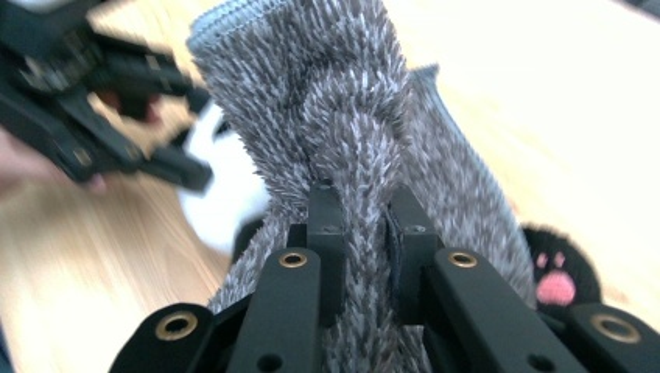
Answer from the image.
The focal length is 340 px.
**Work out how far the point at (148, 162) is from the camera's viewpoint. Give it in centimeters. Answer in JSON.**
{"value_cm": 18.5}

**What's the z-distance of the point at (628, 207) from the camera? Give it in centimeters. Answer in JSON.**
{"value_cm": 24.5}

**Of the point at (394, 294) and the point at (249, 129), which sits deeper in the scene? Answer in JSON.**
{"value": "point at (249, 129)"}

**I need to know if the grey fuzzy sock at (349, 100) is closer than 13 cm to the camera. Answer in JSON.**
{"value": true}

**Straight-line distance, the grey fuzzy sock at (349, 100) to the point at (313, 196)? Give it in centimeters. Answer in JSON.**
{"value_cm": 2.9}

